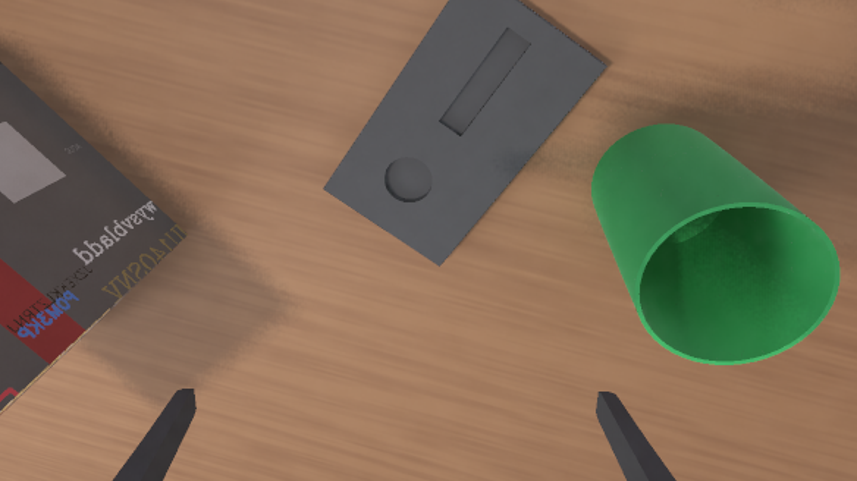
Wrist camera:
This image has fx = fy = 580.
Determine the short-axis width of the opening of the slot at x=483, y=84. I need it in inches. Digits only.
0.5
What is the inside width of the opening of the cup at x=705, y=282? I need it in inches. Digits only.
2.4
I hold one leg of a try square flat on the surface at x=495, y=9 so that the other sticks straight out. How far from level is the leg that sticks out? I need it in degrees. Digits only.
90
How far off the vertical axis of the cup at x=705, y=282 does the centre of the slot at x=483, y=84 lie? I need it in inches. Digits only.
3.9
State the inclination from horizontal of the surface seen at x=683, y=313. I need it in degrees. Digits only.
90
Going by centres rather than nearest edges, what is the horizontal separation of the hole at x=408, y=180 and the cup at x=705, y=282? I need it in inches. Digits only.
4.7
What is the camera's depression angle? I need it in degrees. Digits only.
63
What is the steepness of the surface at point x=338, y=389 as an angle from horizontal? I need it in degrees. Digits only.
0
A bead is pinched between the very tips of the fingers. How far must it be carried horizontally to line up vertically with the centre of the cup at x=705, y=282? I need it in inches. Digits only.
4.1
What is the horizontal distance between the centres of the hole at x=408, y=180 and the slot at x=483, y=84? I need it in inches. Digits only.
2.3
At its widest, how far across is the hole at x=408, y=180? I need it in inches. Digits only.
0.9
